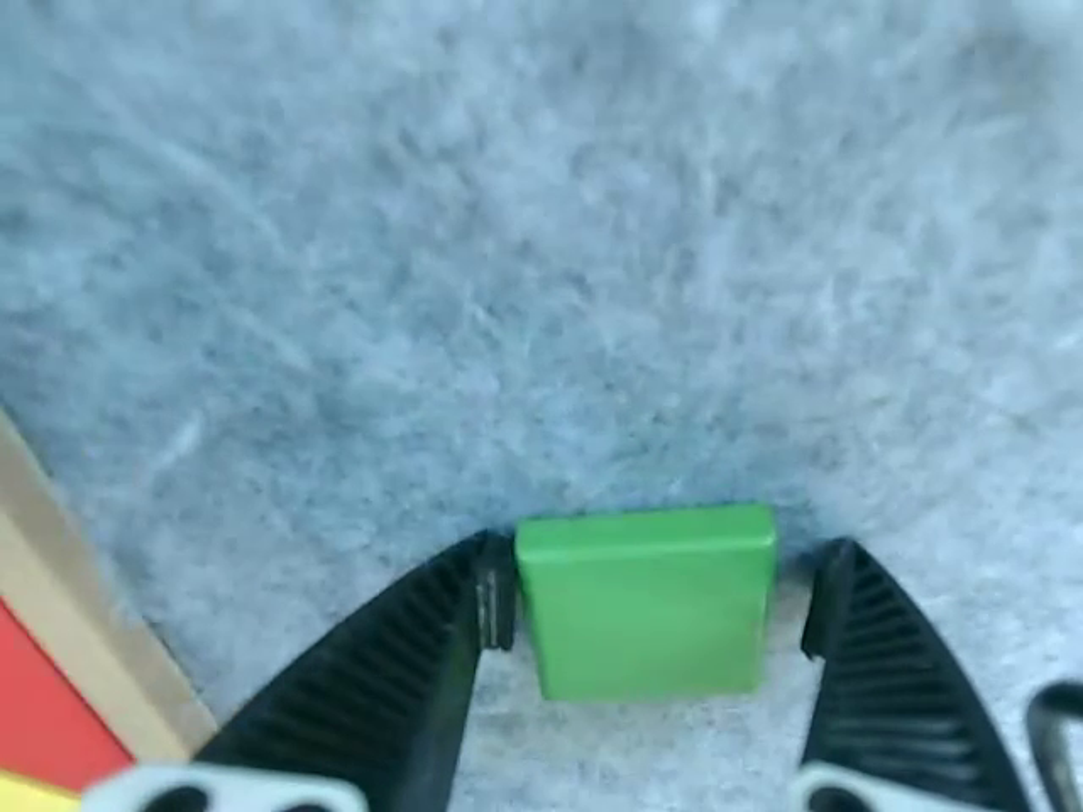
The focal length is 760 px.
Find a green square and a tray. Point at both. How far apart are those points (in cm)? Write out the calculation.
Green square: pixel (647, 596), depth ≈ 10.8 cm
Tray: pixel (68, 631), depth ≈ 11.3 cm
Gap in the image plane ≈ 8.5 cm
Depth gap = 11.3 - 10.8 = 0.5 cm
Distance = √(gap in the image plane² + depth gap²) = √(8.5² + 0.5²) = 8.5 cm
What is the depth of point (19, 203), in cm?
8.2
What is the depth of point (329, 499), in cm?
10.9
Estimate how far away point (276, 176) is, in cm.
8.1
